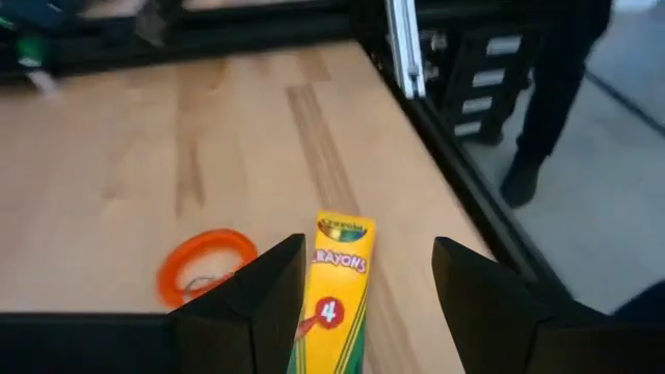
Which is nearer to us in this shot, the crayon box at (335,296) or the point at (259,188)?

The crayon box at (335,296).

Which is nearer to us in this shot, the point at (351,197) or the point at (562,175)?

The point at (351,197).

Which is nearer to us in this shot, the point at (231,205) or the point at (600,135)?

The point at (231,205).

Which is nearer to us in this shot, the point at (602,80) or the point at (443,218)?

The point at (443,218).

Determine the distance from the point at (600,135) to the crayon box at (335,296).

60.7 inches.

